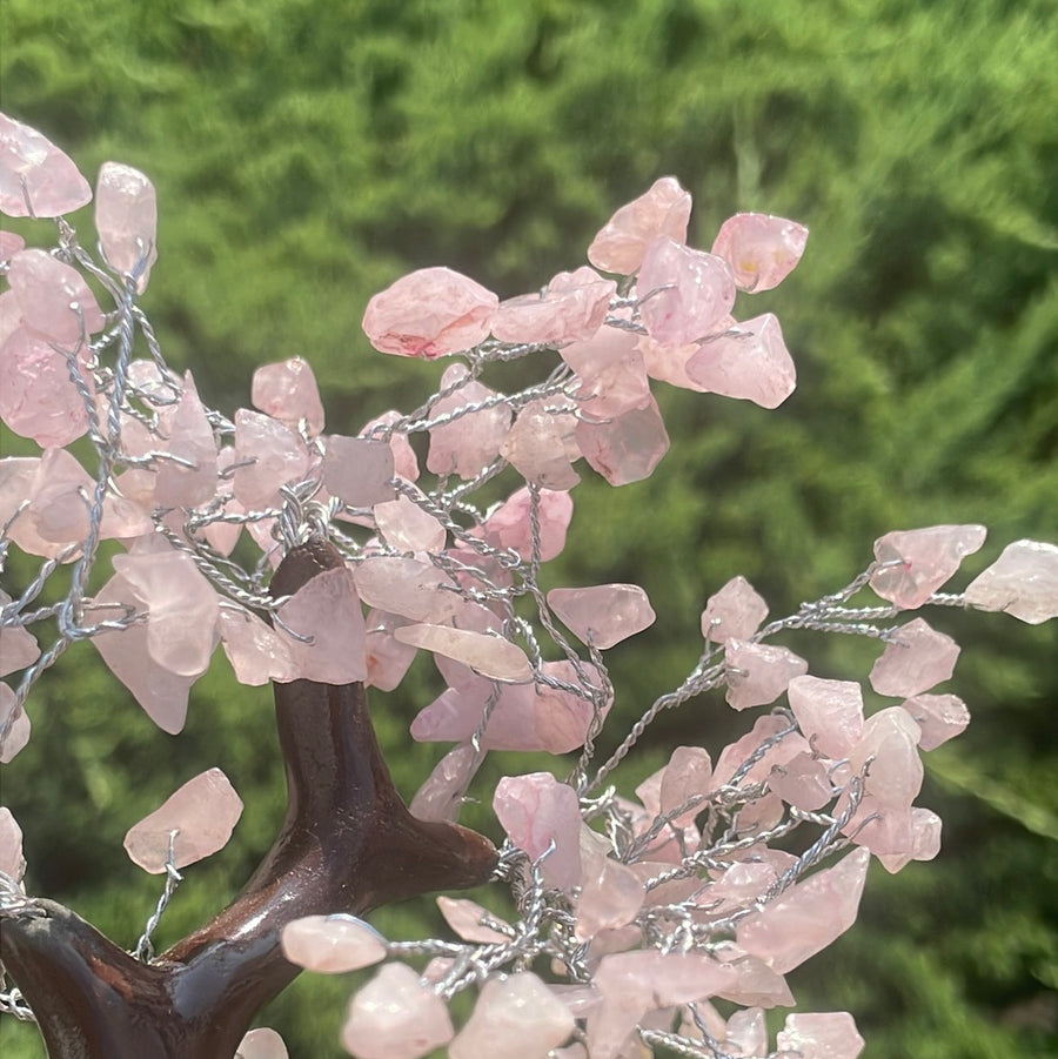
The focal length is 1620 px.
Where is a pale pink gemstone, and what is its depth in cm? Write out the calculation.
Location: (471, 650)
Edge pixels: (394, 630), (531, 670)
Size in pixels = √((531 - 394)² + (670 - 630)²) = 143 px
Real size ≈ 1.3 cm
Depth = focal length · real size / size in pixels = 1620 · 1.3 / 143 = 14.7 cm
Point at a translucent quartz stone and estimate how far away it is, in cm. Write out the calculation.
Location: (189, 450)
Edge pixels: (183, 507), (189, 372)
Size in pixels = √((189 - 183)² + (507 - 372)²) = 135 px
Real size ≈ 1.1 cm
Depth = focal length · real size / size in pixels = 1620 · 1.1 / 135 = 13.2 cm
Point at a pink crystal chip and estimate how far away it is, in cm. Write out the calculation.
Location: (191, 823)
Edge pixels: (133, 862), (234, 790)
Size in pixels = √((234 - 133)² + (862 - 790)²) = 124 px
Real size ≈ 1.2 cm
Depth = focal length · real size / size in pixels = 1620 · 1.2 / 124 = 15.7 cm
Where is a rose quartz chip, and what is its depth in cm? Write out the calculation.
Location: (429, 314)
Edge pixels: (363, 324), (499, 303)
Size in pixels = √((499 - 363)² + (324 - 303)²) = 138 px
Real size ≈ 1.2 cm
Depth = focal length · real size / size in pixels = 1620 · 1.2 / 138 = 14.1 cm
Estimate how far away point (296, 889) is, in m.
0.144
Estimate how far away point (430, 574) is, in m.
0.145
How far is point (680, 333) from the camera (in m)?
0.140
